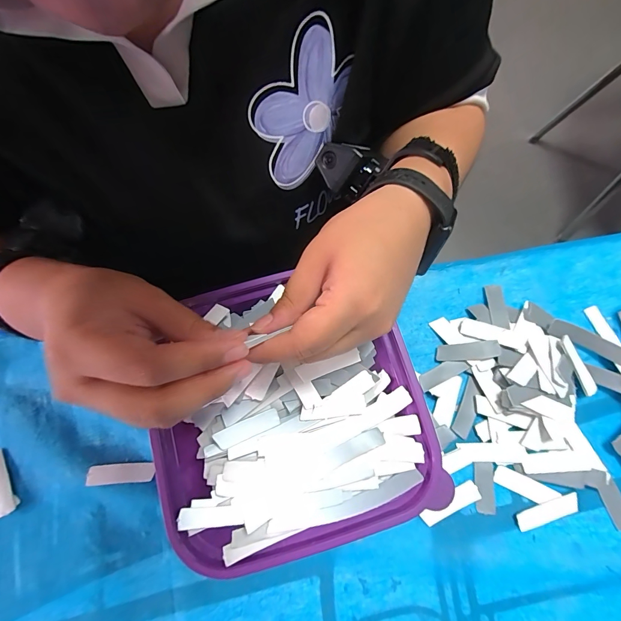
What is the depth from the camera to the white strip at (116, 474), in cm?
25.1
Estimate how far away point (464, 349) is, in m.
0.272
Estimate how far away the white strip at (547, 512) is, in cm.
24.8
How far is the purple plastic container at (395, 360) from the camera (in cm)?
25.0
